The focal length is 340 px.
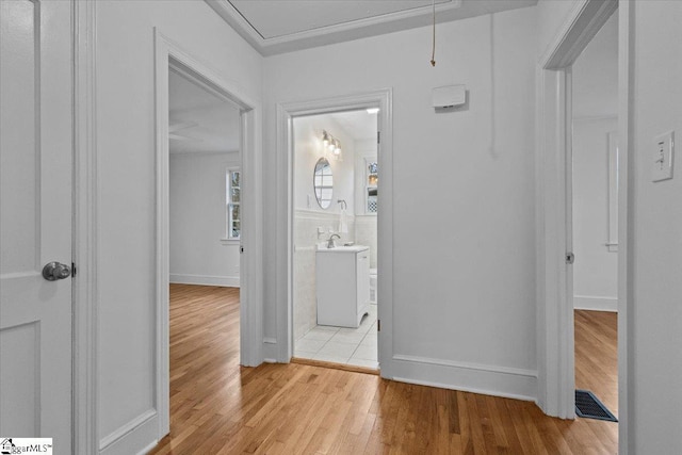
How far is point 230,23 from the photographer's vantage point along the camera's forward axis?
235 cm

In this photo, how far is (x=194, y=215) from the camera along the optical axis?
22.0ft

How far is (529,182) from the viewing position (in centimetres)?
219

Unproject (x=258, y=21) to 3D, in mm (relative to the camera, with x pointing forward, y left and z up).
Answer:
(2375, 581, 1448)

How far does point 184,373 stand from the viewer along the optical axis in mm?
2529

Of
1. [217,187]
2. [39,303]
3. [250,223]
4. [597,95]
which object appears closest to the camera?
[39,303]

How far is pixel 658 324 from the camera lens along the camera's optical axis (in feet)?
3.00

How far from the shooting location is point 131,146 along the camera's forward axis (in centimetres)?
162

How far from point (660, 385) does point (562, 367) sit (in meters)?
1.18

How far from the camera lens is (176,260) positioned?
6848mm

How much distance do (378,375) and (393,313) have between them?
0.48 metres

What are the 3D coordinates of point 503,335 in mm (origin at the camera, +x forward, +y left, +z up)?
(2229, -1074, -711)

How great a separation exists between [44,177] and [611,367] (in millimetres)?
3702

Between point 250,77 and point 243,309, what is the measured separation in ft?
5.95

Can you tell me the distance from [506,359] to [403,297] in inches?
30.1

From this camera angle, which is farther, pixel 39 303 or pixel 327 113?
pixel 327 113

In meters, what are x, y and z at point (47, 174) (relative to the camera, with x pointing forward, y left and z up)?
(1.27, 1.10, 0.20)

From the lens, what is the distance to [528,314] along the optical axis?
2184mm

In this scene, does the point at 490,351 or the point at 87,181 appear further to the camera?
the point at 490,351

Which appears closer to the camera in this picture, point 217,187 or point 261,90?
point 261,90

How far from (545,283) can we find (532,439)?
834 millimetres

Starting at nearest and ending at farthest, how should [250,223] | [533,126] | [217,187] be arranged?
[533,126] → [250,223] → [217,187]

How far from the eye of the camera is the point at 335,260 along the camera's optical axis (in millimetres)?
3680
